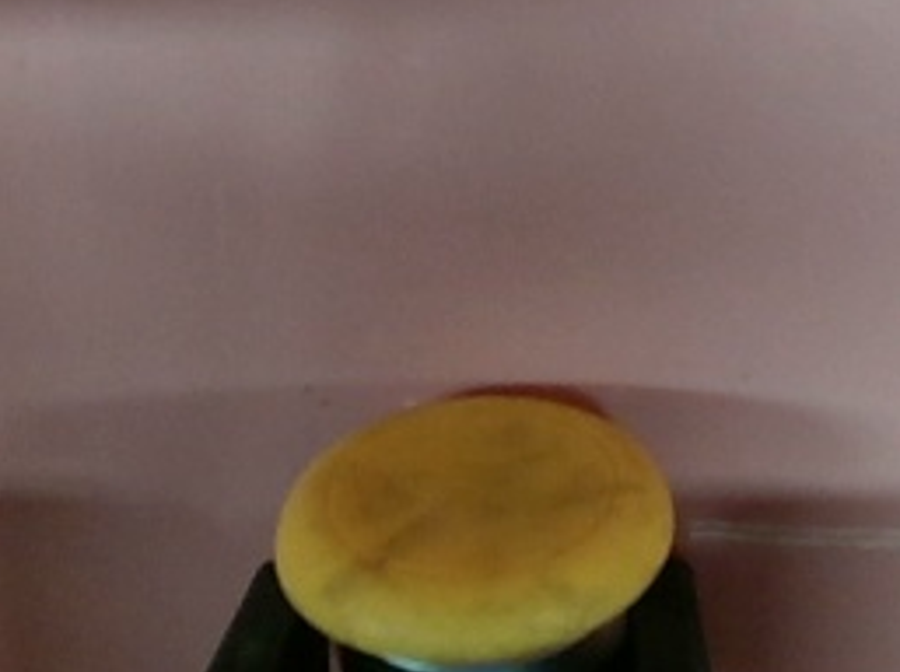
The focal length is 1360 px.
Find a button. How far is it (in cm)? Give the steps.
Position in the image: (478, 526)
Endpoints: (278, 530), (674, 530)
Size in the image = 674 − 278 = 396 px
Physical size ≈ 3.9 cm
Distance from the camera = focal length × physical size / size in the image = 1360 × 3.9 / 396 = 13.4 cm
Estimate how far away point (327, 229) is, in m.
0.148
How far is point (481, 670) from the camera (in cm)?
12.6
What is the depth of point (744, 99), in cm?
14.1
